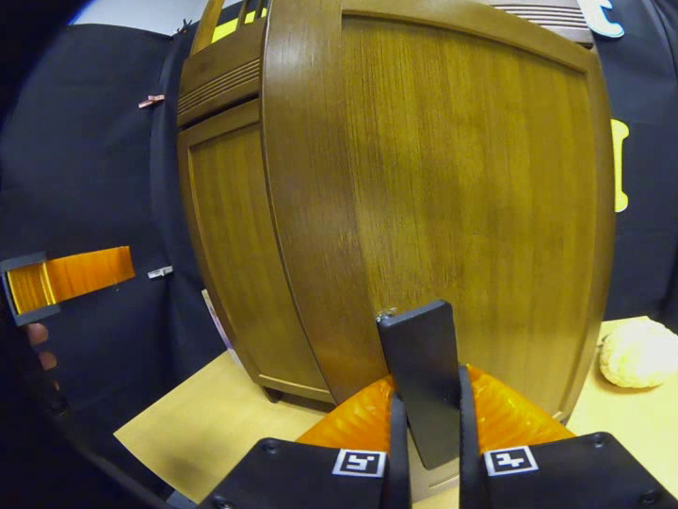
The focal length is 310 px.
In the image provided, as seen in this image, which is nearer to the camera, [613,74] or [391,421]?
[391,421]

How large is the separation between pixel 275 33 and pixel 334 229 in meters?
0.08

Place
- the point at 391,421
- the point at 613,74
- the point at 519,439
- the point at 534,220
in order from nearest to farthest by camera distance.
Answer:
the point at 519,439 → the point at 391,421 → the point at 534,220 → the point at 613,74

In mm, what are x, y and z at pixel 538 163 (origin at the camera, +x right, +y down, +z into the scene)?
(98, -53, 121)

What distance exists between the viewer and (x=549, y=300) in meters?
0.15

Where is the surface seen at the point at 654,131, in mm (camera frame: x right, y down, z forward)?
(745, -349, 366)

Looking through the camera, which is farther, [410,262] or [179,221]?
[179,221]

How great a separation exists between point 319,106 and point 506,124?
0.09 m

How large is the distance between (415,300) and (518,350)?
0.09 meters

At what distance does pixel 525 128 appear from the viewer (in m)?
0.12

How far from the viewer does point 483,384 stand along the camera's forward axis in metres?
0.10

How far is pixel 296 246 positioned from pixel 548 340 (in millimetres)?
176

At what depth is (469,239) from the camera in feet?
0.41

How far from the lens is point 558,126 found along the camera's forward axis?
11.7 centimetres

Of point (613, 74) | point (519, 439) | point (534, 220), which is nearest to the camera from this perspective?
point (519, 439)

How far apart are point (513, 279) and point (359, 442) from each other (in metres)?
0.12

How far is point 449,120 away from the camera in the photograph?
108mm

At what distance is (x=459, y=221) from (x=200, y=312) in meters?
0.81

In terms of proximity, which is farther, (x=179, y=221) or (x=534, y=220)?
(x=179, y=221)

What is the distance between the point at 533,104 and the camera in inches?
4.38

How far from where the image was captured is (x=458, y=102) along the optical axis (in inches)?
4.19

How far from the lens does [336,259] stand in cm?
9.9

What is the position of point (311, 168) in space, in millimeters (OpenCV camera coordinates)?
(-10, -29, 89)
